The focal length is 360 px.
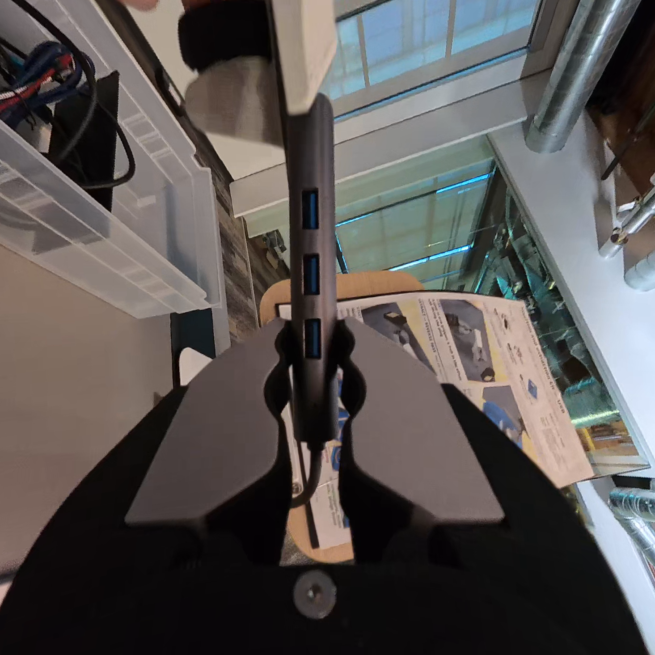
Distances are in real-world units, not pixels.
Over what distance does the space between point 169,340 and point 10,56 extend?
298mm

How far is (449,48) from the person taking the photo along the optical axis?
2.981m

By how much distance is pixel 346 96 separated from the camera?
3149 mm

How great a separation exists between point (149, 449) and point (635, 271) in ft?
10.737

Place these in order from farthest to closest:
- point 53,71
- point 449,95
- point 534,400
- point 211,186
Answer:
1. point 449,95
2. point 534,400
3. point 211,186
4. point 53,71

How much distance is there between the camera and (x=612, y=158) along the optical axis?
9.816 feet

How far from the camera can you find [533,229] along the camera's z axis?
2.947 m

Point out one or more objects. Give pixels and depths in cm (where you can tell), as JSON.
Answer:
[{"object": "grey hub", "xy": [311, 267], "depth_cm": 11.4}, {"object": "clear box", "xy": [44, 197]}]

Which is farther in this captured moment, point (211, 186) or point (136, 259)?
point (211, 186)

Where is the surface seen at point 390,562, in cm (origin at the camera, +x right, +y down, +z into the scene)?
(1.0, 3.7, 5.5)

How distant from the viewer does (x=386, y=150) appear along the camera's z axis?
10.862ft

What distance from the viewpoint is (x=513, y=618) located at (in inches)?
1.84

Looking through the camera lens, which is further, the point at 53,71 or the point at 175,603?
the point at 53,71

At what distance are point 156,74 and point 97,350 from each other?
2950mm

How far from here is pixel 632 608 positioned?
116.86 inches

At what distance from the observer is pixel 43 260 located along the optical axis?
0.984 ft

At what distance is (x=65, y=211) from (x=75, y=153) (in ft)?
0.362

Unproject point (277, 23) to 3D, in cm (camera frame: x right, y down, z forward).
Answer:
(-1.3, -7.6, 9.4)
